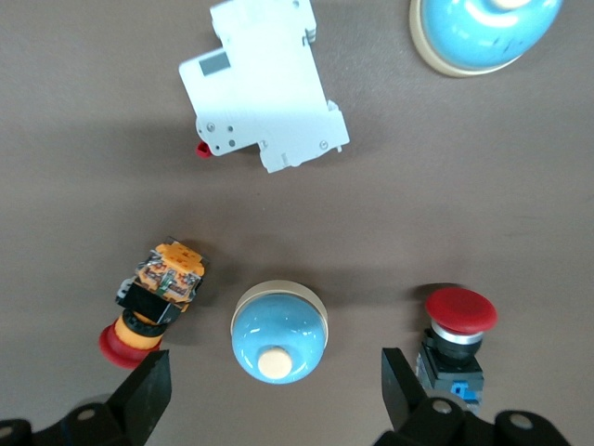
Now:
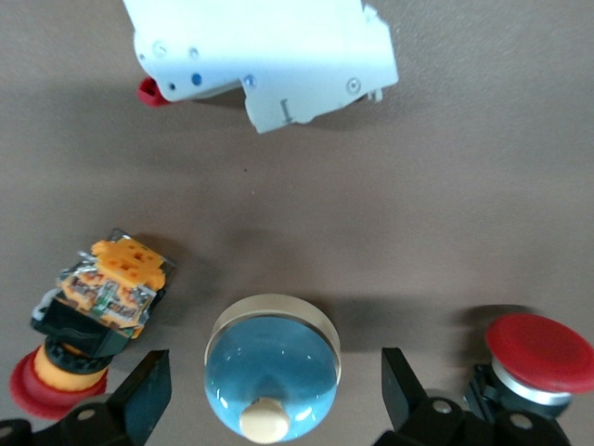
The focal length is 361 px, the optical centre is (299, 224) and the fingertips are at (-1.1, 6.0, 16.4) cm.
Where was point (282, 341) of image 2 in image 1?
[285, 311]
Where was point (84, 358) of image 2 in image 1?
[150, 325]
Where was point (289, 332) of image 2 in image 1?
[290, 304]
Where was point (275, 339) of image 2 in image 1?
[280, 310]
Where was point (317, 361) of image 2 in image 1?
[311, 325]
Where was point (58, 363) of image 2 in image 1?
[133, 328]
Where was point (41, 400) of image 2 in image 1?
[121, 354]
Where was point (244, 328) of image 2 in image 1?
[259, 302]
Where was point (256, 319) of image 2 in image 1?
[267, 296]
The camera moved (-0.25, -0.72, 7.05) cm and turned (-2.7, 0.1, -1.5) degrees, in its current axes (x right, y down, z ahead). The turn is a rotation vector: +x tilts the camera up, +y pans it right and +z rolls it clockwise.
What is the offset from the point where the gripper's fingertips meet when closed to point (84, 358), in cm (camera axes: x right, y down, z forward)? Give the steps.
In image 1: (150, 325)
Lens distortion: small
Without the rotation = (150, 325) rotated by (2.7, -0.1, 1.5) degrees = (149, 303)
Shift in x = 149 − 84 = 65 px
Pixels from centre = 149 − 299 = -150 px
Depth = (focal length × move right − pixels from centre × move ahead) ÷ shift = (361 × (-0.25) − (-150) × 7.05) ÷ 65 = (-90.25 − (-1057.5)) ÷ 65 = 967.25 ÷ 65 = 14.9 cm
Right of the camera = (x − centre x) × depth ÷ focal length = (84 − 299) × 14.9 ÷ 361 = -8.9 cm
Down from the camera = (y − centre y) × depth ÷ focal length = (358 − 224) × 14.9 ÷ 361 = 5.5 cm
Offset = (right, down, depth) − fingertips = (-8.9, 5.5, 14.9) − (-1.1, 6.0, 16.4) = (-7.8, -0.5, -1.5) cm
Between the fingers? no
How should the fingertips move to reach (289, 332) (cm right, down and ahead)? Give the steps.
In image 1: (290, 304)
Lens distortion: small
Without the rotation = (290, 304) rotated by (2.7, -0.1, 1.5) degrees = (288, 286)
Shift in y = 286 − 332 = -46 px
Pixels from centre = 286 − 224 = 62 px
Depth = (focal length × move down − pixels from centre × move ahead) ÷ shift = (361 × (-0.72) − 62 × 7.05) ÷ (-46) = (-259.92 − 437.1) ÷ (-46) = -697.02 ÷ (-46) = 15.2 cm
Right of the camera = (x − centre x) × depth ÷ focal length = (289 − 299) × 15.2 ÷ 361 = -0.4 cm
Down from the camera = (y − centre y) × depth ÷ focal length = (332 − 224) × 15.2 ÷ 361 = 4.5 cm
Offset = (right, down, depth) − fingertips = (-0.4, 4.5, 15.2) − (-1.1, 6.0, 16.4) = (0.7, -1.5, -1.2) cm
Between the fingers? maybe
